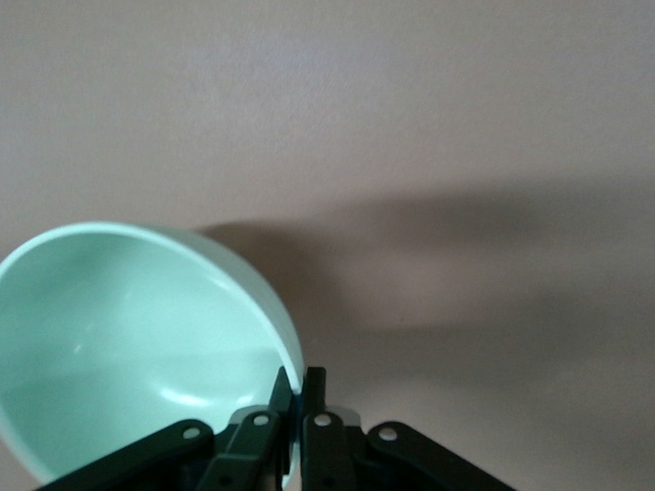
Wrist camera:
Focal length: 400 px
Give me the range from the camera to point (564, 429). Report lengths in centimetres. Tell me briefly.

Seen from the camera, point (564, 429) lies at a depth of 20.9 cm.

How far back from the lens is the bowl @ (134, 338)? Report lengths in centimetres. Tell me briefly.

The bowl @ (134, 338) has a depth from the camera of 19.1 cm.

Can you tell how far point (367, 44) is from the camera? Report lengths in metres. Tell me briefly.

The depth of point (367, 44) is 0.178 m.

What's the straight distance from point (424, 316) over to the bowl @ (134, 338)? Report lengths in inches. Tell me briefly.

Between point (424, 316) and the bowl @ (134, 338), the distance is 5.7 in.

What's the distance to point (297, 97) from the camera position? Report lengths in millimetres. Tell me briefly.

In this image, the depth of point (297, 97) is roughly 188 mm.

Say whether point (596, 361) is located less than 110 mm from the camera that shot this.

no

